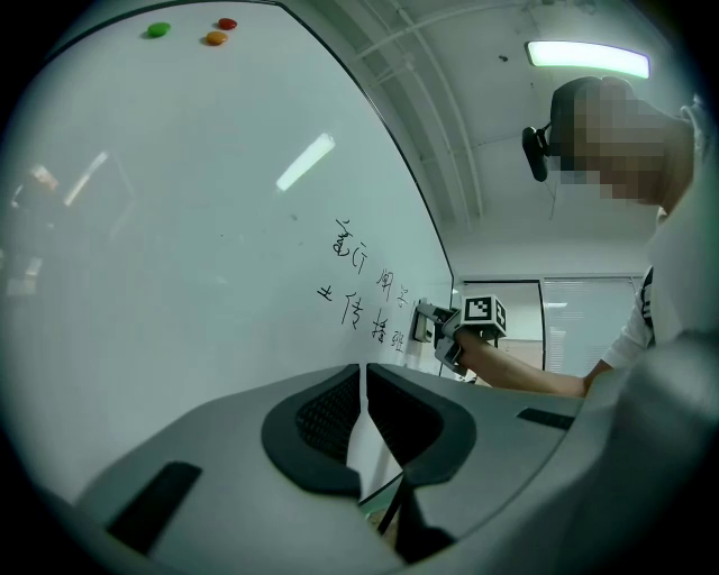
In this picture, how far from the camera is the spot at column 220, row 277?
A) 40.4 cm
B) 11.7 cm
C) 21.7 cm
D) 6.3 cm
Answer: B) 11.7 cm
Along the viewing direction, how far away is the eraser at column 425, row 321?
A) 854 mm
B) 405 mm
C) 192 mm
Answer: B) 405 mm
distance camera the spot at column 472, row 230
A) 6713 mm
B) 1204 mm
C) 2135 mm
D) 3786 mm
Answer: C) 2135 mm
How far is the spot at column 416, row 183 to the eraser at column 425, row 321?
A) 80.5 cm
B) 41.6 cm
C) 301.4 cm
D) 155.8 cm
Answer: B) 41.6 cm
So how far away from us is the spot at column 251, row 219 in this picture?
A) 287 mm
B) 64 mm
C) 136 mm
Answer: C) 136 mm
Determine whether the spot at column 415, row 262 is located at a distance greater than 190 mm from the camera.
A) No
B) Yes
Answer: B) Yes
